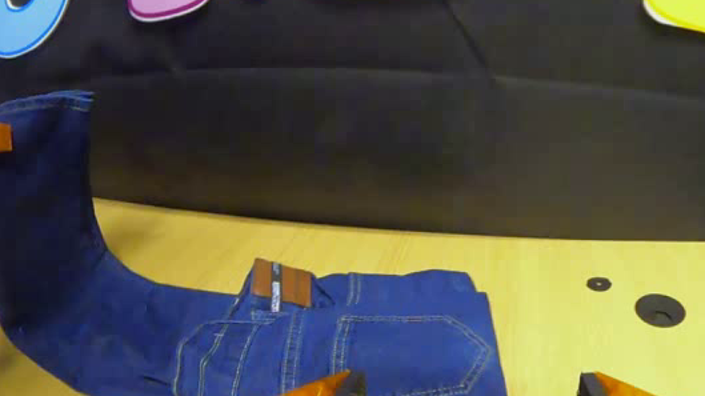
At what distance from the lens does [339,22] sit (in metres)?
0.367

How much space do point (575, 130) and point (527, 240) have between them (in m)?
0.174

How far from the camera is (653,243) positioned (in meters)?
0.439

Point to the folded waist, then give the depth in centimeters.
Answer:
(357,352), 33.1 centimeters

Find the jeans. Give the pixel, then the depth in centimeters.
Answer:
(144, 332), 38.7 centimeters

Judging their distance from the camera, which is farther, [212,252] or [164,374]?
[212,252]

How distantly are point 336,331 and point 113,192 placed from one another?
1.602 ft

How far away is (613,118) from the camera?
0.356 metres

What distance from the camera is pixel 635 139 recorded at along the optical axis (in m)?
0.363

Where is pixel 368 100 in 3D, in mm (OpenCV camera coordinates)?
(13, -108, 414)

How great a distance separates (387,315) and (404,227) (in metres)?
0.172

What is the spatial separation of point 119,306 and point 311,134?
30.7cm

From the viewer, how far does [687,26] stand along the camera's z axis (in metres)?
0.275

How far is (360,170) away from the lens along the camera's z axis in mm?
474

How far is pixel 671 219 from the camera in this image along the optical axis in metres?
0.411

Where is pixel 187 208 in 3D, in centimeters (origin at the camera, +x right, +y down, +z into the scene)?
(-24.6, 1.7, 60.3)

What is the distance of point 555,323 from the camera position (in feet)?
1.207
